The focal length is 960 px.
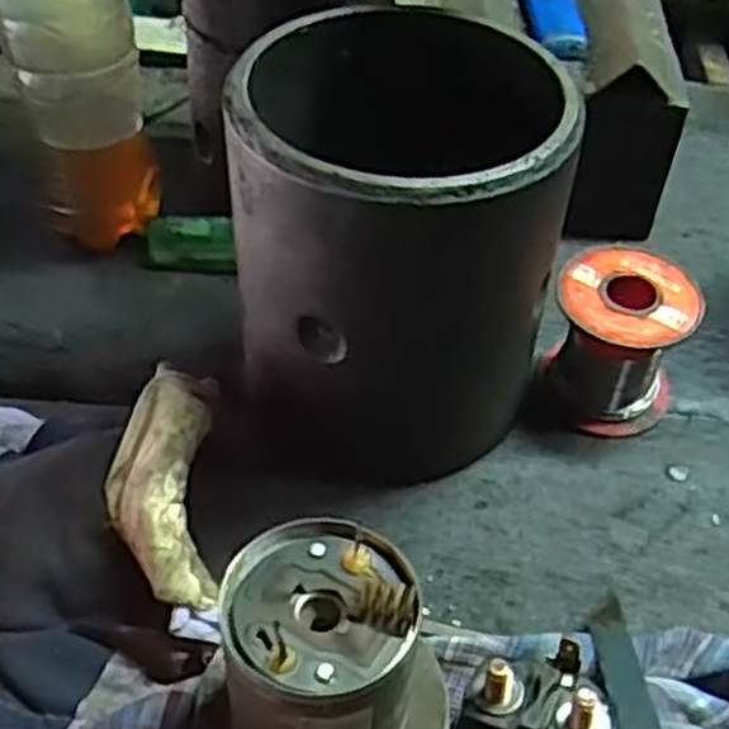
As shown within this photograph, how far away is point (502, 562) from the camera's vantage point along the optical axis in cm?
33.7

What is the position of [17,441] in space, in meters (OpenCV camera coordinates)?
(-0.128, 0.029, 0.357)

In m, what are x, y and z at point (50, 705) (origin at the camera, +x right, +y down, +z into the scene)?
(-0.094, 0.102, 0.288)

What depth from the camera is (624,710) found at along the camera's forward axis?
27.8 centimetres

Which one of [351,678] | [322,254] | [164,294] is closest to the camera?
[351,678]

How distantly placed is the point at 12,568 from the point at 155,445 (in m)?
0.060

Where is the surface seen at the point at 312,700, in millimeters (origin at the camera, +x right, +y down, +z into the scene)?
(-12, 80, 226)

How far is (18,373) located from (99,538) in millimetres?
129

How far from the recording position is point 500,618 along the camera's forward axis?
326 millimetres

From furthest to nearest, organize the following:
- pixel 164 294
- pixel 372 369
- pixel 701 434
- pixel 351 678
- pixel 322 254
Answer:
1. pixel 164 294
2. pixel 701 434
3. pixel 372 369
4. pixel 322 254
5. pixel 351 678

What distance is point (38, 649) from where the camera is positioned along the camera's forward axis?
0.979 ft

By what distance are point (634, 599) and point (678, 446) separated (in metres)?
0.075

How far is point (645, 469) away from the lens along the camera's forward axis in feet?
1.199

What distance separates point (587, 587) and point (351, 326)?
124mm

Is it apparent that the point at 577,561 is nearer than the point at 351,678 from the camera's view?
No

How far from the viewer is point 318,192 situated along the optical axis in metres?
0.271

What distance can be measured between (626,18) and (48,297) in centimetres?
28.5

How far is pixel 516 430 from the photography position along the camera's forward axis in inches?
14.95

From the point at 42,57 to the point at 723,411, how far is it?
0.308 metres

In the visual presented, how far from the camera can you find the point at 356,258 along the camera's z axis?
11.27 inches

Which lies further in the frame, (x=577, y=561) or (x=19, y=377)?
(x=19, y=377)

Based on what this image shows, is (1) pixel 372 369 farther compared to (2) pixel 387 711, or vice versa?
(1) pixel 372 369

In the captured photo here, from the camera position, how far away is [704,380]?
0.401 meters
